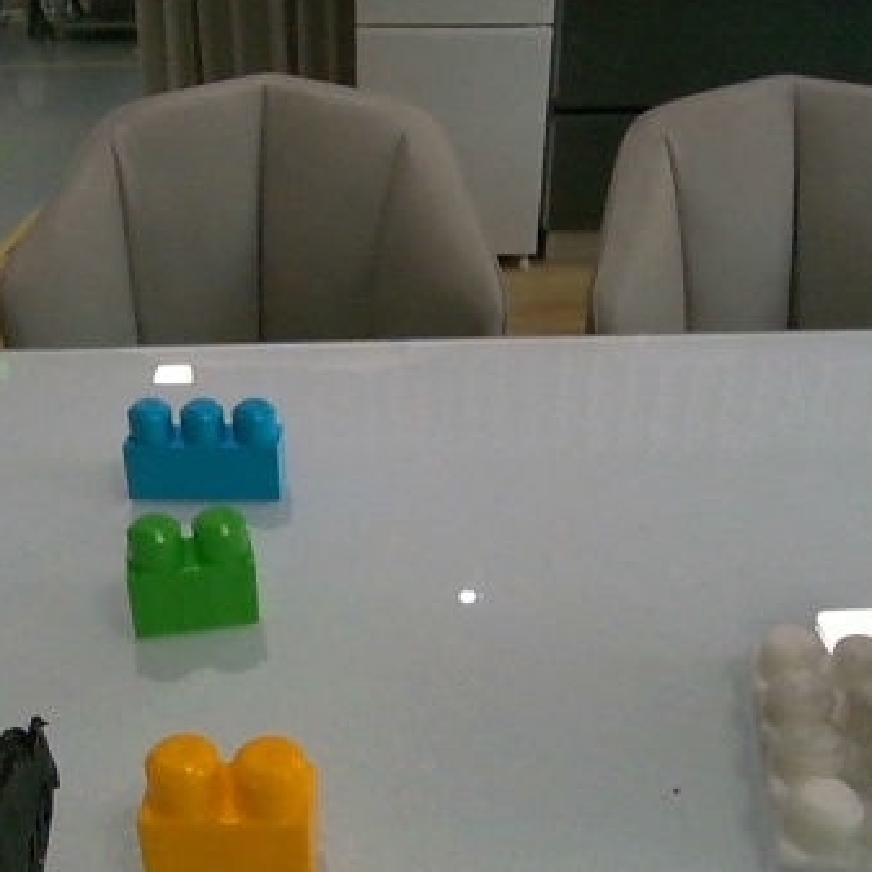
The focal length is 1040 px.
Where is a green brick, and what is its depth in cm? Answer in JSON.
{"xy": [195, 573], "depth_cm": 51.2}
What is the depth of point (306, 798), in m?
0.371
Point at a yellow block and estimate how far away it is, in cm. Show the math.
Pixel: (228, 816)
Opposite edges: (138, 815), (316, 815)
Apparent size = 316 − 138 = 178 px
Physical size ≈ 6.4 cm
Depth = focal length × physical size ÷ apparent size = 1040 × 6.4 ÷ 178 = 37.4 cm
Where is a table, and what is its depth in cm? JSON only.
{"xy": [557, 529], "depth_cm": 61.8}
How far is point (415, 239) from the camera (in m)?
0.978
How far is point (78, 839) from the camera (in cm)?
41.4
